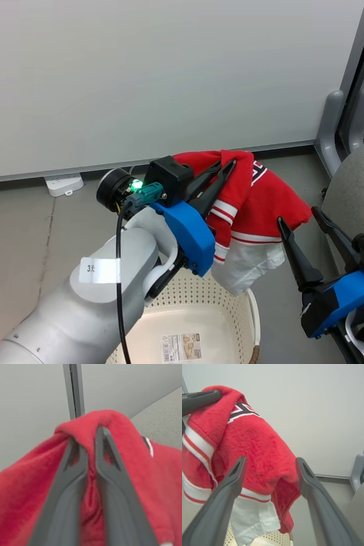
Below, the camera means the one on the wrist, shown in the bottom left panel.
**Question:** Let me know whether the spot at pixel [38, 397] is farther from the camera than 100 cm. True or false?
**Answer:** false

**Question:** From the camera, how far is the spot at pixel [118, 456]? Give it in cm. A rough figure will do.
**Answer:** approx. 8 cm

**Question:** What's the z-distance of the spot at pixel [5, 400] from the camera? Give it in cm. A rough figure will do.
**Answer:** approx. 61 cm

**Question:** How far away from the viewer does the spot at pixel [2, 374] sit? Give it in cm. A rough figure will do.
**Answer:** approx. 57 cm

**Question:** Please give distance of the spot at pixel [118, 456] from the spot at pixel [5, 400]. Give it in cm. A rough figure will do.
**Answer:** approx. 60 cm

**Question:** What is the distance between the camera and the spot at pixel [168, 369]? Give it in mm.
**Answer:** approx. 1126 mm

